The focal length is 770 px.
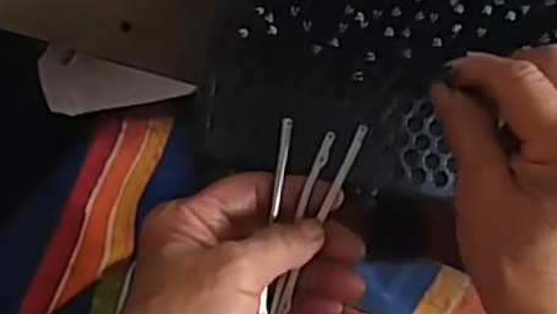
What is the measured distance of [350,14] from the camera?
0.351 meters

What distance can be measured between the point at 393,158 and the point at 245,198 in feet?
0.294

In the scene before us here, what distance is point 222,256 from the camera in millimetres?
313

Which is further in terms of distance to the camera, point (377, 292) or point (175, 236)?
point (377, 292)

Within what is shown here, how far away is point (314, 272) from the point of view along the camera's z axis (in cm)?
35.8

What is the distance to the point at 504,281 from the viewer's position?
312 mm

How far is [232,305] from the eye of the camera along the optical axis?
310 mm

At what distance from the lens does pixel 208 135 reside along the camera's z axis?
38.4 centimetres

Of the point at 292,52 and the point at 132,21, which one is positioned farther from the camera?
the point at 132,21

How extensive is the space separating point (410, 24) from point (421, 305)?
7.30 inches

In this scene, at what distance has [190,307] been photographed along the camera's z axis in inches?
11.86

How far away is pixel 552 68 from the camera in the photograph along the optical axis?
314 mm

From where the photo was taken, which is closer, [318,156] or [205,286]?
[205,286]

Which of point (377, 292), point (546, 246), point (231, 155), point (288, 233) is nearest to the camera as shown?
point (546, 246)

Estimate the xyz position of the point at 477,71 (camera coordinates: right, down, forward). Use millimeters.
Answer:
(85, -37, 325)

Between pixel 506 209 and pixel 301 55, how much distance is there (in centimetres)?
11.4

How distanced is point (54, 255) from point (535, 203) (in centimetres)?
27.7

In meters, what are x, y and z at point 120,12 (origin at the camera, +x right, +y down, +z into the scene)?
(-0.095, -0.086, 0.458)

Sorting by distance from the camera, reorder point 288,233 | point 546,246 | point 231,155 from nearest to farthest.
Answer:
point 546,246 < point 288,233 < point 231,155

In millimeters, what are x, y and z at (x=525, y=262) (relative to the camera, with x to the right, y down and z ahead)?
(99, 42, 307)

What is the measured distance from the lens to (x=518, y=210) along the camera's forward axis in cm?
30.7

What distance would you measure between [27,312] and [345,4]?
0.793ft

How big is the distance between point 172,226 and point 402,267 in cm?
18.0
